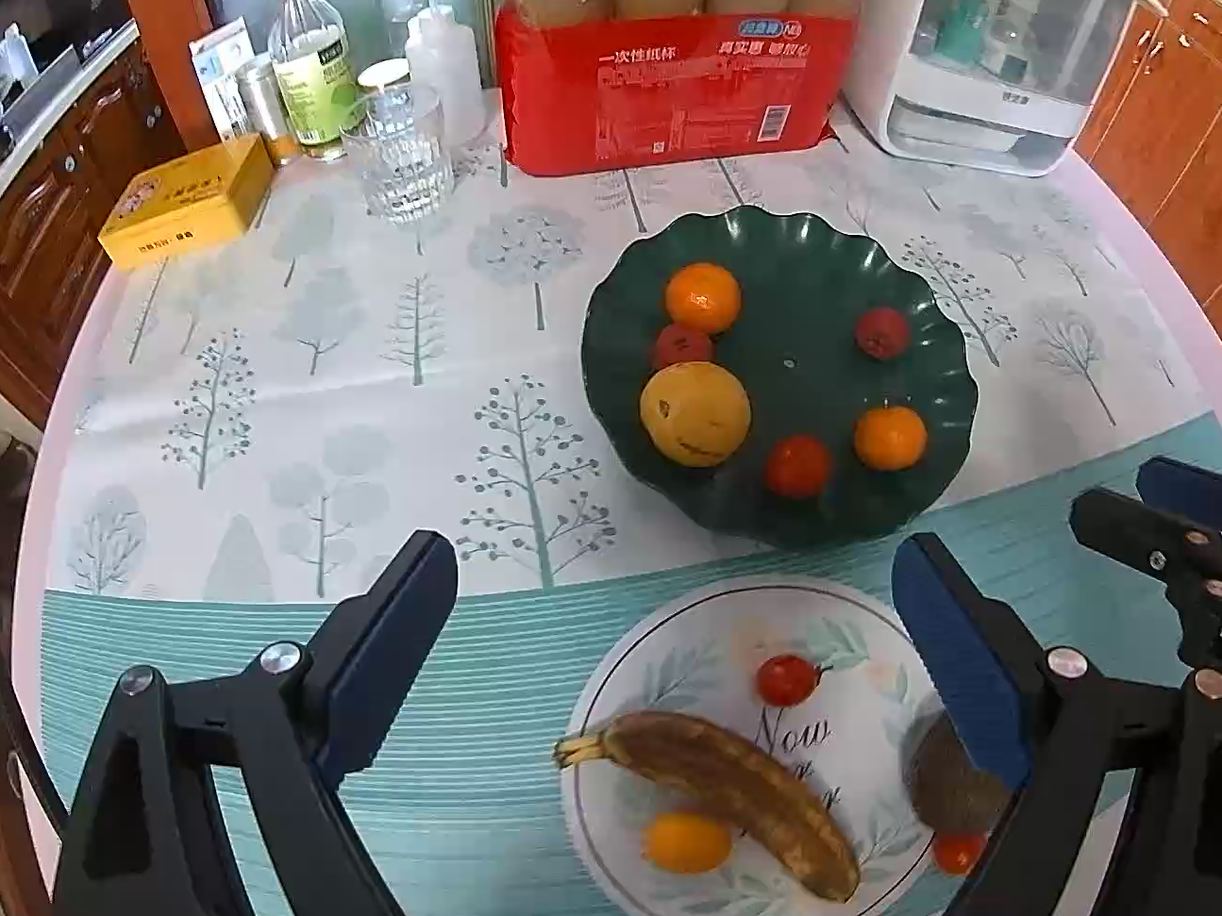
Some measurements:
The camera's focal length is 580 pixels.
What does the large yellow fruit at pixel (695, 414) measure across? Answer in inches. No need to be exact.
Approximately 2 in
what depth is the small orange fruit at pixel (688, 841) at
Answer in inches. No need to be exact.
Approximately 7 in
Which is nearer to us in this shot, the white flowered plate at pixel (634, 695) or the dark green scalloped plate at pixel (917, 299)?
The white flowered plate
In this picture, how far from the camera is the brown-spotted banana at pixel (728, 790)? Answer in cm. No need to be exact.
Approximately 20 cm
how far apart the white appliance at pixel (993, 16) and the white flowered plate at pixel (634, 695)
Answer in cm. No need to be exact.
Approximately 57 cm
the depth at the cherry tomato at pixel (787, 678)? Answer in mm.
Approximately 235 mm
